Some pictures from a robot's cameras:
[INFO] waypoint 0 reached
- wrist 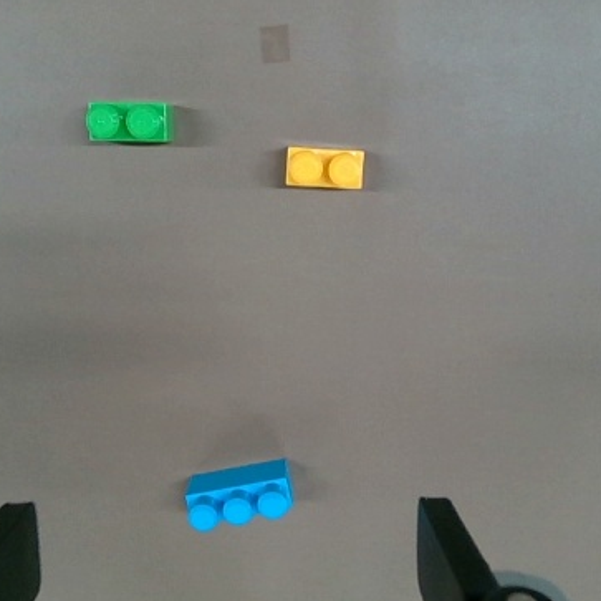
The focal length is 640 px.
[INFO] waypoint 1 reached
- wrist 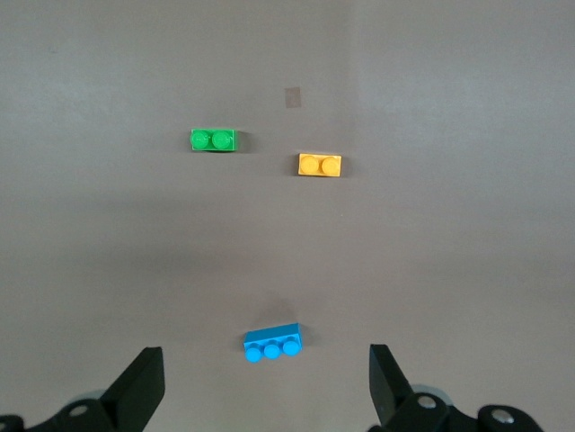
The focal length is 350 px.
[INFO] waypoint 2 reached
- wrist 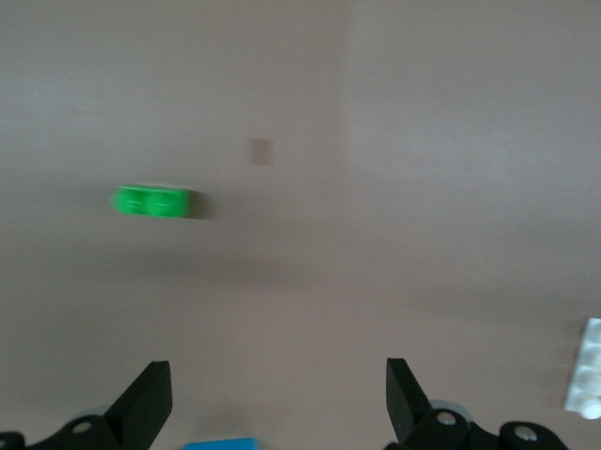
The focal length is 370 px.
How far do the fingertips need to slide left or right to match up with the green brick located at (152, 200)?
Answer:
5.9 inches to the left.
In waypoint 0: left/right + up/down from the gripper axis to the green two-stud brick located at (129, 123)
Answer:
4.0 inches to the left and 5.8 inches up.
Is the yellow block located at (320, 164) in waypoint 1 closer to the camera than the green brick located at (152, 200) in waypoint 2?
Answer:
No.
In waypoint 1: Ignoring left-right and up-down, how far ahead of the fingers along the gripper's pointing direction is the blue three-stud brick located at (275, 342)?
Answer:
Approximately 16.0 inches.
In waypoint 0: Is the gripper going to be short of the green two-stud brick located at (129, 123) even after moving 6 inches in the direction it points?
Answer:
Yes.
